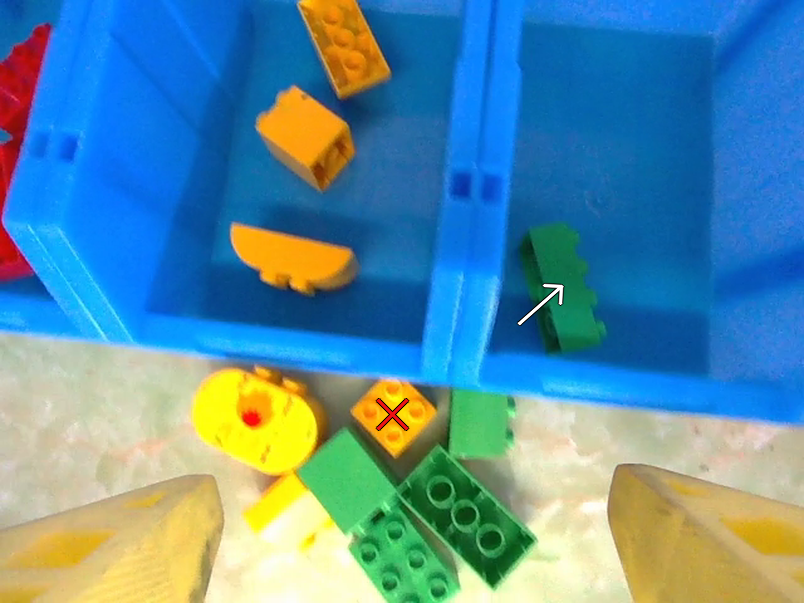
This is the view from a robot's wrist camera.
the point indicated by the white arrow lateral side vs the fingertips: Right.
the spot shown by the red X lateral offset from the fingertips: 0.3 inches left.
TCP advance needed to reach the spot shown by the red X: 5.1 inches.
